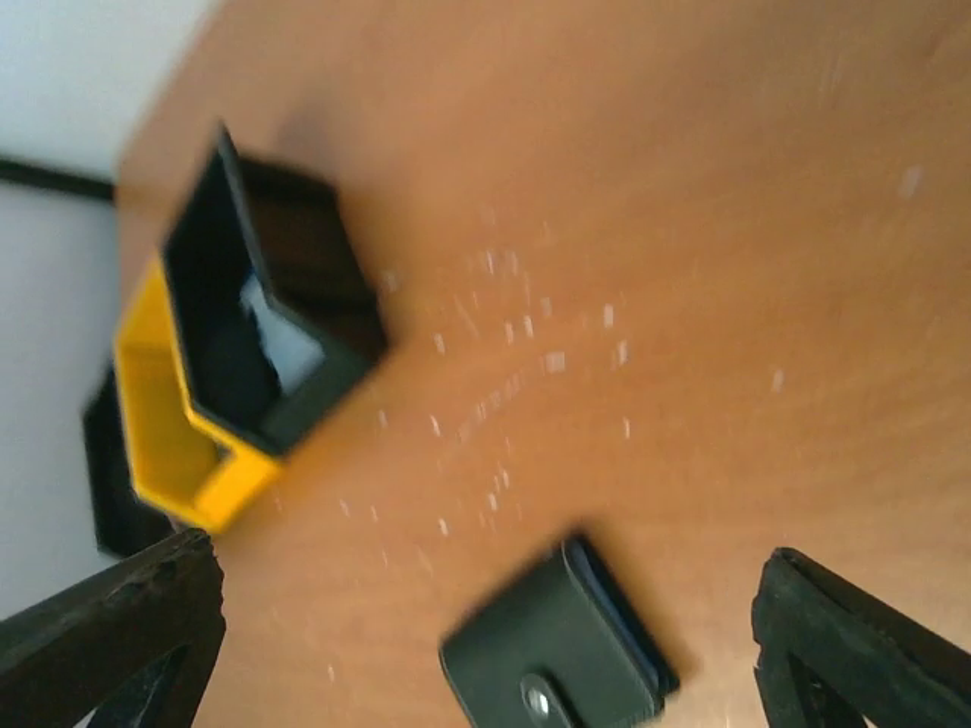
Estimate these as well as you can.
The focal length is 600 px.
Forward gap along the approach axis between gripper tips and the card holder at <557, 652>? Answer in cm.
9.6 cm
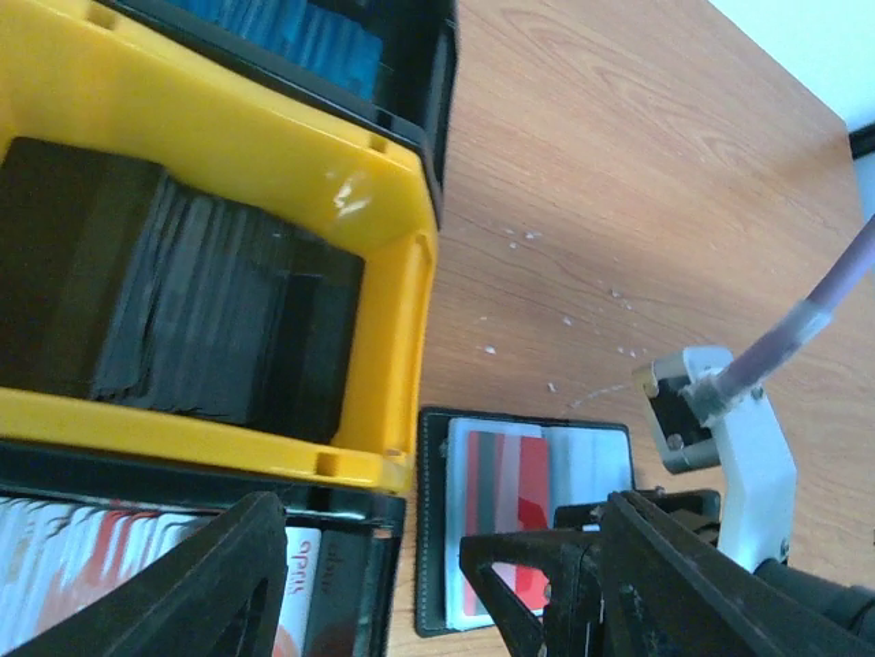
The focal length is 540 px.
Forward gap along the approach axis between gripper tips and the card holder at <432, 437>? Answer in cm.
14.5 cm
